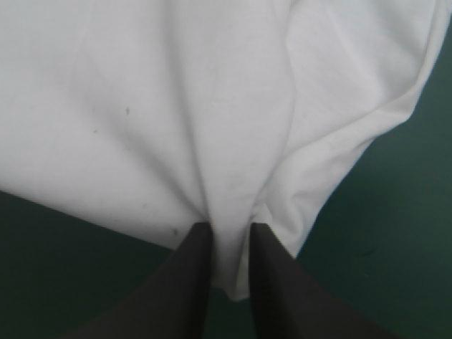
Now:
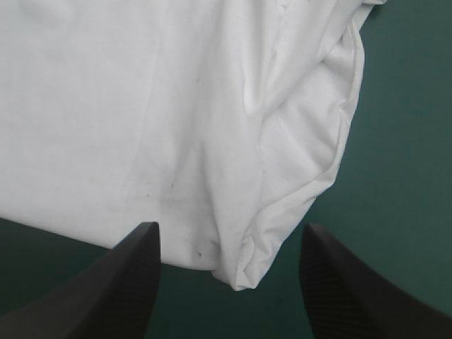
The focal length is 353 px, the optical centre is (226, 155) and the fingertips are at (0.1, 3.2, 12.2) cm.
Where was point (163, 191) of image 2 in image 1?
[114, 122]
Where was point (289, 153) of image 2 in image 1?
[337, 62]
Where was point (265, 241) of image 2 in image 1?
[290, 209]
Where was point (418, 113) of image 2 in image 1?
out of view
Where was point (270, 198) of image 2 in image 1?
[300, 138]
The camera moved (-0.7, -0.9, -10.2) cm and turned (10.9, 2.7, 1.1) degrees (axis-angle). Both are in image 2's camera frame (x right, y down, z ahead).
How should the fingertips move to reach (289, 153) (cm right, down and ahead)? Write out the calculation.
In image 1: (337, 62)
Lens distortion: small
With the camera's turn undone = (337, 62) rotated by (-10.9, -2.7, -1.1) degrees = (315, 130)
Parallax in x = 315 - 289 = 26 px
Pixels from centre = 315 - 226 = 89 px
Depth = (focal length * move right - pixels from centre * move ahead) / parallax = (353 * (-0.7) - 89 * (-10.2)) / 26 = (-247.1 - (-907.8)) / 26 = 660.7 / 26 = 25.4 cm
Right of the camera = (x - centre x) * depth / focal length = (289 - 226) * 25.4 / 353 = 4.5 cm
Down from the camera = (y - centre y) * depth / focal length = (153 - 155) * 25.4 / 353 = -0.1 cm
From the fingertips = (right, down, depth) - fingertips = (4.5, -0.1, 25.4) - (0.1, 3.2, 12.2) = (4.4, -3.3, 13.2) cm
If I closed now, would that point be between the fingertips? no
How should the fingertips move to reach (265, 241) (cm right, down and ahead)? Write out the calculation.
In image 1: (290, 209)
Lens distortion: small
With the camera's turn undone = (290, 209) rotated by (-10.9, -2.7, -1.1) degrees = (277, 279)
Parallax in y = 279 - 241 = 38 px
Pixels from centre = 279 - 155 = 124 px
Depth = (focal length * move down - pixels from centre * move ahead) / parallax = (353 * (-0.9) - 124 * (-10.2)) / 38 = (-317.7 - (-1264.8)) / 38 = 947.1 / 38 = 24.9 cm
Right of the camera = (x - centre x) * depth / focal length = (265 - 226) * 24.9 / 353 = 2.8 cm
Down from the camera = (y - centre y) * depth / focal length = (241 - 155) * 24.9 / 353 = 6.1 cm
From the fingertips = (right, down, depth) - fingertips = (2.8, 6.1, 24.9) - (0.1, 3.2, 12.2) = (2.7, 2.9, 12.7) cm
If I closed now, would that point be between the fingertips? no
